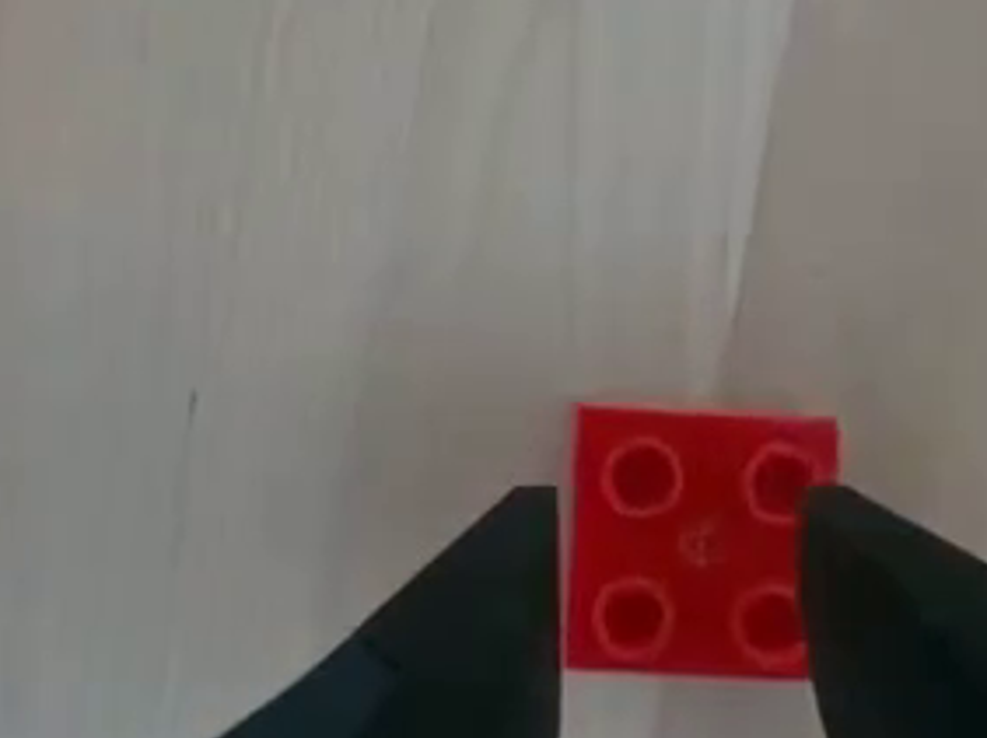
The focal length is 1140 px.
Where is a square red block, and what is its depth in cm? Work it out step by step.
Pixel: (698, 543)
Opposite edges: (690, 677), (706, 412)
Size in pixels = √((706 - 690)² + (677 - 412)²) = 265 px
Physical size ≈ 3.0 cm
Depth = focal length · physical size / size in pixels = 1140 · 3.0 / 265 = 12.9 cm
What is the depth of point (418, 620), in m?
0.076
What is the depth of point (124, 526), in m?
0.149
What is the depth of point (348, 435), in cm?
15.0
